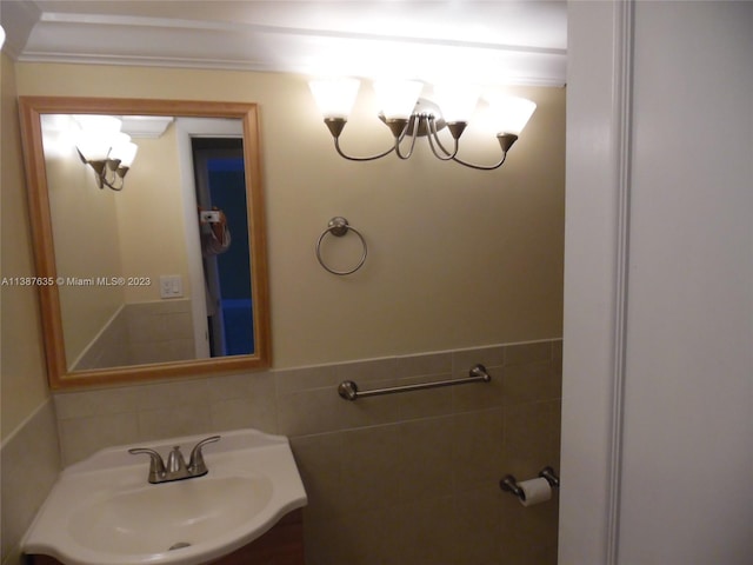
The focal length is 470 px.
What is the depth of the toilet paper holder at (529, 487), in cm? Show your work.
Endpoints: (501, 490), (559, 478)
Real span ≈ 22.5 cm
Span in the image = √((559 − 501)² + (490 − 478)²) = 59 px
Distance = focal length × real span ÷ span in the image = 470 × 22.5 ÷ 59 = 179.2 cm
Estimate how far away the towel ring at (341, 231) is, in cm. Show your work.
Endpoints: (341, 216), (341, 276)
Real span ≈ 19.1 cm
Span in the image = 276 − 216 = 60 px
Distance = focal length × real span ÷ span in the image = 470 × 19.1 ÷ 60 = 149.6 cm
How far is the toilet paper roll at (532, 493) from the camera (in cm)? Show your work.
Endpoints: (520, 499), (552, 491)
Real span ≈ 12.3 cm
Span in the image = √((552 − 520)² + (499 − 491)²) = 33 px
Distance = focal length × real span ÷ span in the image = 470 × 12.3 ÷ 33 = 175.2 cm
